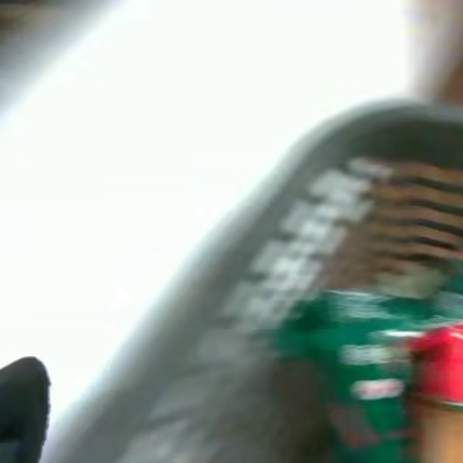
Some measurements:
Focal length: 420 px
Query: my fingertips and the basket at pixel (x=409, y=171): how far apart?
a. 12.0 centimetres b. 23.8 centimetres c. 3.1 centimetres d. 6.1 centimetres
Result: b
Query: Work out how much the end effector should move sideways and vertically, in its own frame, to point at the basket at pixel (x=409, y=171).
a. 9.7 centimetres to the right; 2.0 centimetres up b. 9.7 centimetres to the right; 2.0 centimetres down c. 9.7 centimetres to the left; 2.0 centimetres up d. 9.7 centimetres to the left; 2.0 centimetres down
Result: b
